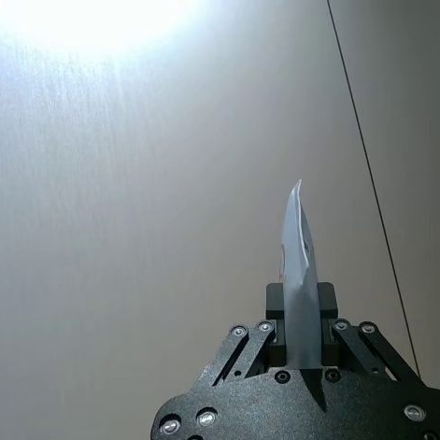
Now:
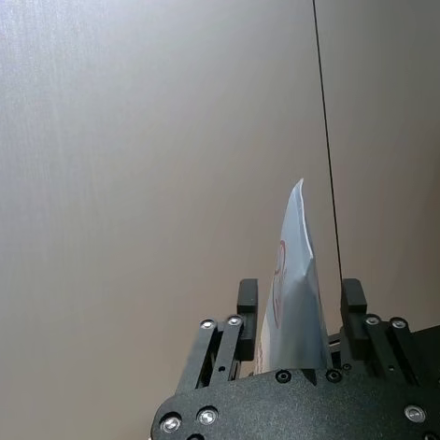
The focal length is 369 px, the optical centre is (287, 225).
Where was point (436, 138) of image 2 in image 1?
out of view
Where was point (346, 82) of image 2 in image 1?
[387, 147]
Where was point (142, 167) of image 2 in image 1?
[215, 256]
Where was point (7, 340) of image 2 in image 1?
[111, 433]
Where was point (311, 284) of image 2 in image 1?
moved
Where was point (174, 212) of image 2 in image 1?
[245, 293]
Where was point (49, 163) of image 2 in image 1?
[138, 263]
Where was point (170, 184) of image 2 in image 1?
[240, 268]
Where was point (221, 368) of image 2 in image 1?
on the gripper
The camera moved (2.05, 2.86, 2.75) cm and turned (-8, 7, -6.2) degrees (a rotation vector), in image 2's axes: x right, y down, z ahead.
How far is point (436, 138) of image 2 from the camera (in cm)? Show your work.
Match in image 1: out of view, so can't triangulate
Depth: about 83.2 cm
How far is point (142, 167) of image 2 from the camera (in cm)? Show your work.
Match in image 1: (215, 256)
Lens distortion: small
Corrected for the turn = (215, 256) rotated by (8, -7, 6.2) degrees = (167, 194)
Parallax in y = 194 - 167 = 27 px
Pixels from centre = 194 - 225 = -31 px
Depth = (focal length * move down - pixels from centre * move ahead) / parallax = (369 * 2.86 - (-31) * 2.75) / 27 = (1055.34 - (-85.25)) / 27 = 1140.59 / 27 = 42.2 cm
